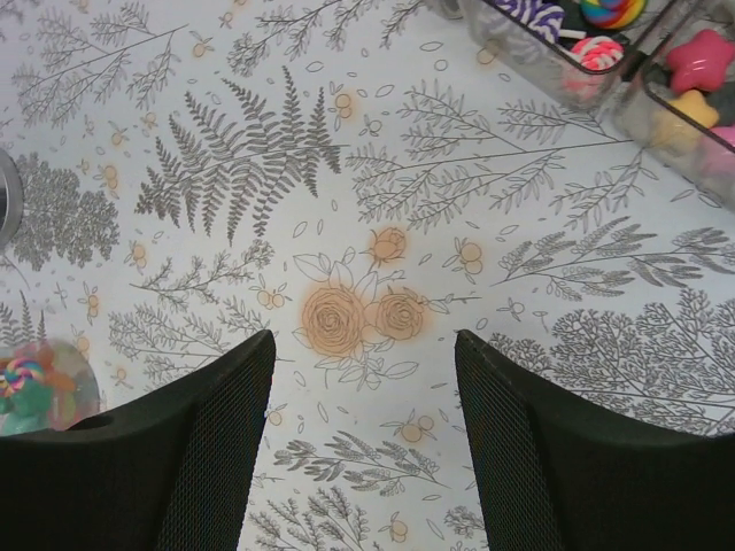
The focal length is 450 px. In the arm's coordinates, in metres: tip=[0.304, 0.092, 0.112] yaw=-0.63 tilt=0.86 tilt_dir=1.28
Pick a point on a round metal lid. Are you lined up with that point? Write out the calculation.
Round metal lid: pixel (12, 192)
Where the gripper would land if it went straight down: (433, 303)
Offset right in the image ≈ -0.332 m
Offset up in the image ≈ 0.072 m
Image right, in the arm's axes = (cos(yaw), sin(yaw)) = (cos(-0.63), sin(-0.63)) = (0.808, -0.589)
Image up, in the arm's axes = (-sin(yaw), cos(yaw)) = (0.589, 0.808)
Move = offset right × image right + offset up × image up = -0.332 × (0.808, -0.589) + 0.072 × (0.589, 0.808) = (-0.226, 0.254) m
New position = tip + move = (0.304, 0.092) + (-0.226, 0.254) = (0.078, 0.346) m
Length of the move = √((-0.226)² + 0.254²) = 0.340 m
Lined up (within 0.02 m)? 0.340 ≥ 0.02, so no
